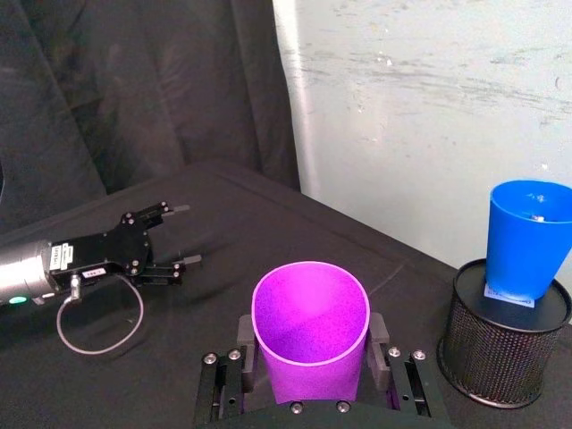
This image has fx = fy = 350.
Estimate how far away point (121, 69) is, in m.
0.72
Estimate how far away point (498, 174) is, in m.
0.62
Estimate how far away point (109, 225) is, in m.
0.66
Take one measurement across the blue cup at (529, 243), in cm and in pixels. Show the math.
Actual span ≈ 9.4 cm
Edge pixels: (526, 299), (533, 180)
Span in pixels = √((533 − 526)² + (299 − 180)²) = 119 px
